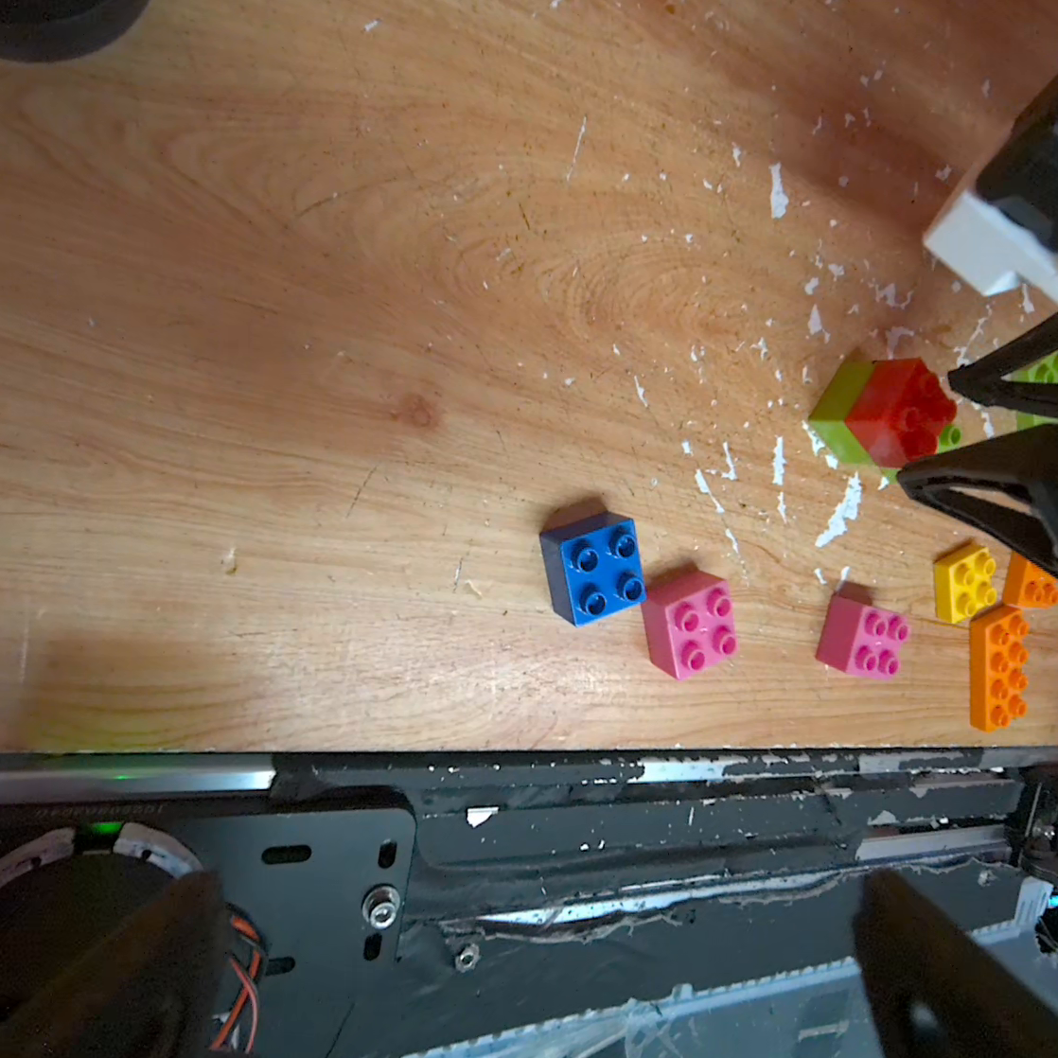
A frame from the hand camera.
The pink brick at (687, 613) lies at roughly 251 millimeters from the camera.
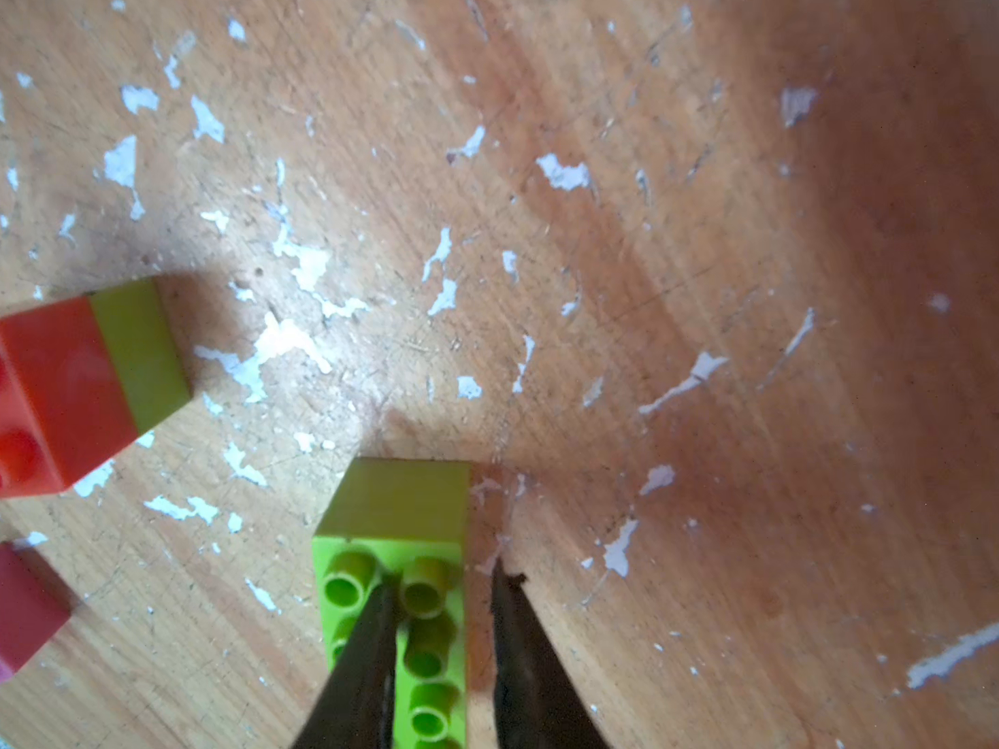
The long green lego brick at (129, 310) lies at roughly 104 millimeters from the camera.
